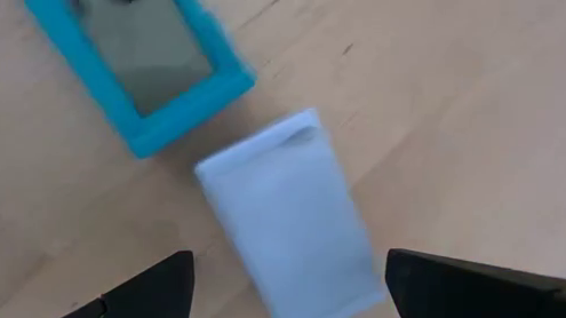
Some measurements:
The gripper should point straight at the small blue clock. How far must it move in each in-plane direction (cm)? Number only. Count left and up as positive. (3.9, 5.9)
